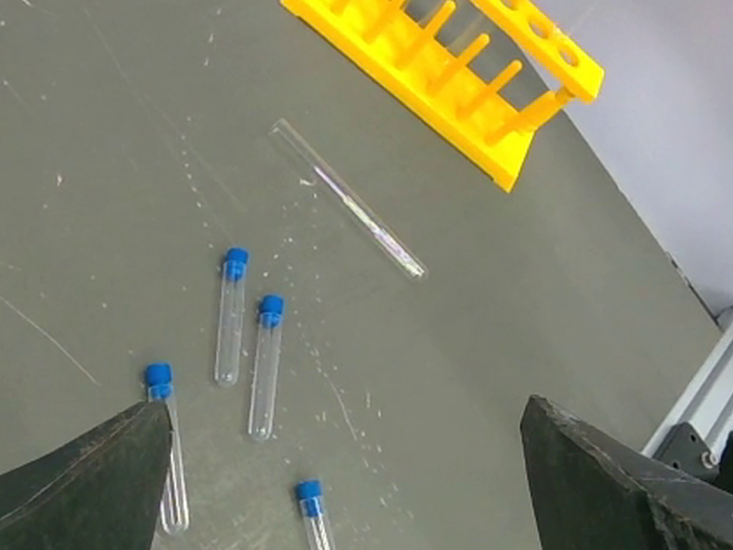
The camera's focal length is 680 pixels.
* **pixel column 704, row 70 depth value:** 652 millimetres
* **est. distance pixel column 602, row 538 to pixel column 704, row 70:** 657 millimetres
* **farther-by pixel column 719, row 391 vs pixel column 171, row 248:** 229 millimetres
* **lens-to-pixel column 545, row 137 distance:** 651 millimetres
* **farther of pixel column 639, row 542 and pixel column 690, row 105:** pixel column 690, row 105
* **line length pixel column 545, row 137 to pixel column 171, row 248:** 393 millimetres
* **depth at pixel column 602, row 538:** 100 millimetres
* **direct distance pixel column 639, row 542–pixel column 719, row 391:** 616 millimetres
